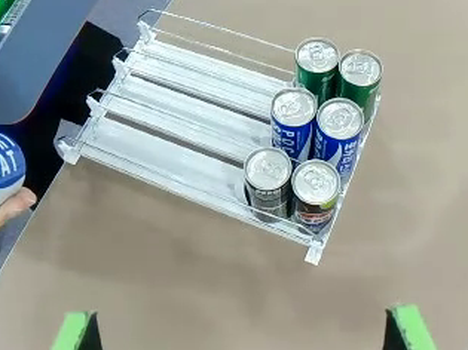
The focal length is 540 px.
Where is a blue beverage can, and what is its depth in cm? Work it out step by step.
Location: (293, 104)
Opposite edges: (273, 121), (312, 126)
Apparent span = sqrt((312 - 273)**2 + (126 - 121)**2) = 39 px
Physical span ~ 4.4 cm
Distance from the camera = focal length * physical span / apparent span = 540 * 4.4 / 39 = 60.9 cm
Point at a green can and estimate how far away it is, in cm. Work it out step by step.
Location: (317, 55)
Opposite edges: (296, 71), (336, 71)
Apparent span = 336 - 296 = 40 px
Physical span ~ 4.7 cm
Distance from the camera = focal length * physical span / apparent span = 540 * 4.7 / 40 = 63.5 cm
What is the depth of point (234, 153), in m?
0.714
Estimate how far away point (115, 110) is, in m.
0.760
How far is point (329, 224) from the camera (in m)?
0.628
